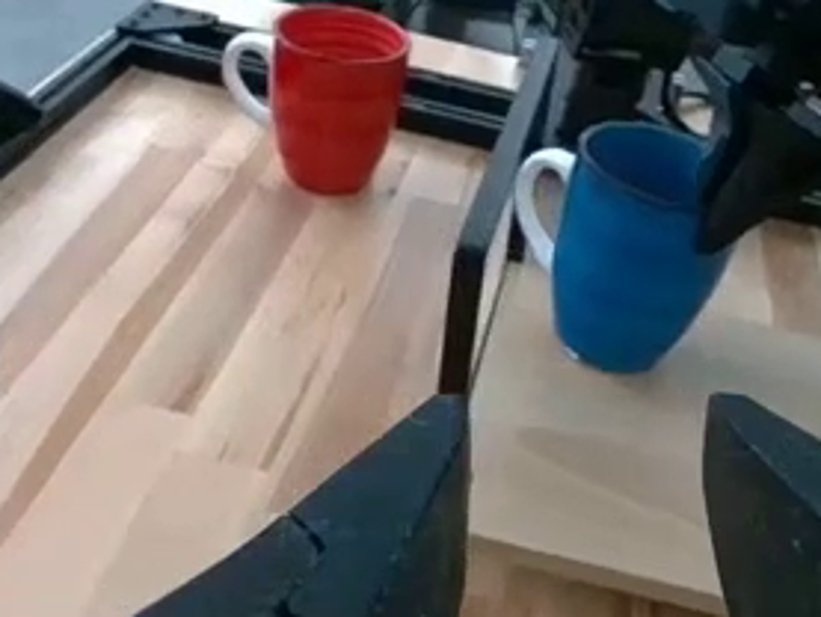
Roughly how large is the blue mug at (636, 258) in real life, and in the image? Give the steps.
Actual span ≈ 11.7 cm
Edge pixels: (592, 128), (668, 350)
Span in the image = √((668 - 592)² + (350 - 128)²) = 235 px
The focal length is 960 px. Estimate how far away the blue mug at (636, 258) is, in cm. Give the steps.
Distance from the camera = focal length × actual span / span in the image = 960 × 11.7 / 235 = 47.8 cm
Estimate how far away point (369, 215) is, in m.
0.644
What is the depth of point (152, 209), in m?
0.602
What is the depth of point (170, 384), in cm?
48.6
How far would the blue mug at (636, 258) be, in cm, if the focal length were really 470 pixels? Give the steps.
Distance from the camera = focal length × actual span / span in the image = 470 × 11.7 / 235 = 23.4 cm
